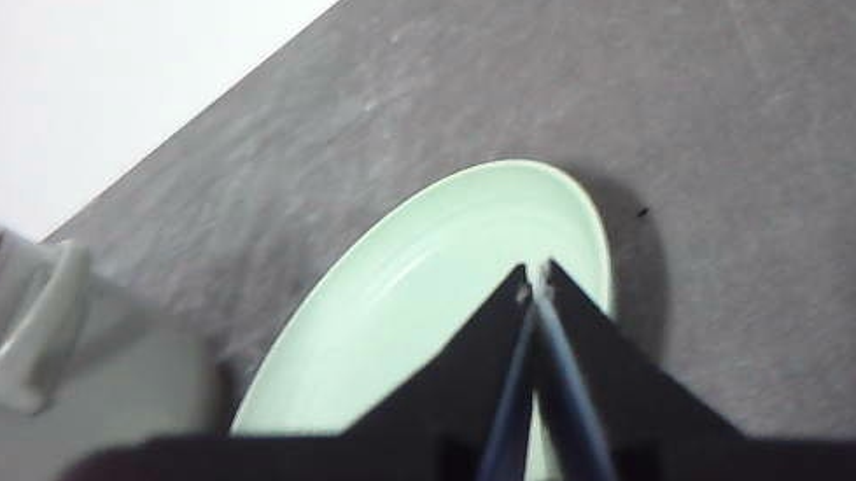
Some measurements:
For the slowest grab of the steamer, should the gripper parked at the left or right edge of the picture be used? right
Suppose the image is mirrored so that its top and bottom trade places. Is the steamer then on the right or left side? left
